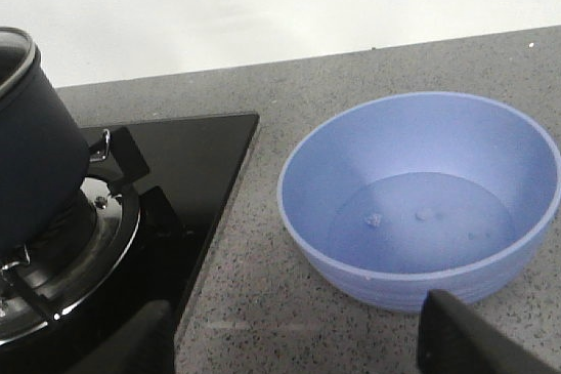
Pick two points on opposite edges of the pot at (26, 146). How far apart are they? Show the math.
Actual size ≈ 13.6 cm
Edge pixels: (27, 35), (27, 241)
Apparent size = 241 - 35 = 206 px
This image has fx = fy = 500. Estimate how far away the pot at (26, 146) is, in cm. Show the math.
Depth = focal length × actual size / apparent size = 500 × 13.6 / 206 = 33.0 cm
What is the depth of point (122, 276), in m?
0.362
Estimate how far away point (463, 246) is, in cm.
30.1
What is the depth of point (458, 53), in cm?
48.1
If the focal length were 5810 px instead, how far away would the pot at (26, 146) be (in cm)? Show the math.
Depth = focal length × actual size / apparent size = 5810 × 13.6 / 206 = 383.6 cm
